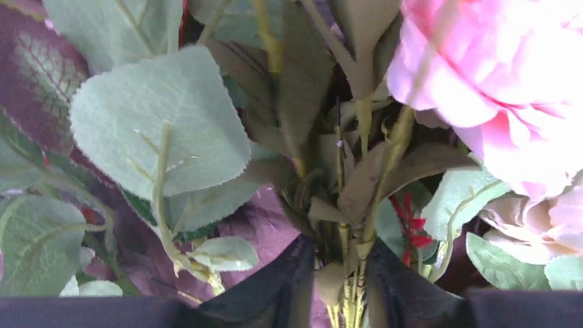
From the camera's view, the hand is located, with respect to the flower at <554, 83>, on the left.
In the image, the sideways direction away from the stem at <213, 24> for the gripper is right.
